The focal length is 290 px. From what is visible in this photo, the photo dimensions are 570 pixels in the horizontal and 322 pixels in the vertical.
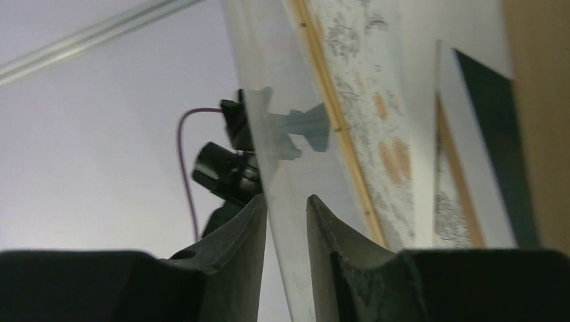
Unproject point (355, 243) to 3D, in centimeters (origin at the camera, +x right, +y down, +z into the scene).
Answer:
(1.9, 2.3, 8.3)

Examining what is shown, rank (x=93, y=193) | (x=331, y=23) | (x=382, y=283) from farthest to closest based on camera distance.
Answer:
(x=93, y=193)
(x=331, y=23)
(x=382, y=283)

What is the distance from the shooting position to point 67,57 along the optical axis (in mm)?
619

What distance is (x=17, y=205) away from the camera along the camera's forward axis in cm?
69.5

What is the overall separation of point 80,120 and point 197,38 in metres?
0.326

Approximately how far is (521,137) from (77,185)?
831 mm

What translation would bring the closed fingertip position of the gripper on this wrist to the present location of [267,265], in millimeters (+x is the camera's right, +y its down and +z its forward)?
(-49, 237, 579)

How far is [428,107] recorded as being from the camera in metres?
0.124

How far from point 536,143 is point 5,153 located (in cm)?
93.1

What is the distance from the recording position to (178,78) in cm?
63.3

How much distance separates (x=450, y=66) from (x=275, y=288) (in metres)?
0.742

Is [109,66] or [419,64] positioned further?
[109,66]

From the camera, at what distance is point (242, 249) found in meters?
0.081

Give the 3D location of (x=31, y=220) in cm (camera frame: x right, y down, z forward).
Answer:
(-62.7, 13.8, 70.4)

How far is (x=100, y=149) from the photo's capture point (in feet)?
2.186

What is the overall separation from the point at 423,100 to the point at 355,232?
0.071 metres

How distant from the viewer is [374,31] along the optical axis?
0.511ft

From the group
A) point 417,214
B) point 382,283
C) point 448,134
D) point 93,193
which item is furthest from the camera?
point 93,193

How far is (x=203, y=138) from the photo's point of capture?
0.662m

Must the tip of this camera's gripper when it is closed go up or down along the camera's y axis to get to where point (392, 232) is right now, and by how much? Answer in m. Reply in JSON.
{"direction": "down", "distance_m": 0.059}

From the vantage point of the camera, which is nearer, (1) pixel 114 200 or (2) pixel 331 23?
(2) pixel 331 23

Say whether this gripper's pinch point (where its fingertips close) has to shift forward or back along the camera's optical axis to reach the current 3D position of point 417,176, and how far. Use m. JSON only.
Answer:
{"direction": "forward", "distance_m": 0.024}

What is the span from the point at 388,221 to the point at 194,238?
535 millimetres

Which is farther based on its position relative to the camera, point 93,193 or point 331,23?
point 93,193

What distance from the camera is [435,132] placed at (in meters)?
0.127

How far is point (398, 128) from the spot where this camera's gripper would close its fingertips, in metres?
0.082

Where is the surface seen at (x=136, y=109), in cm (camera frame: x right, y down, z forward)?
(-34.0, -12.4, 64.7)
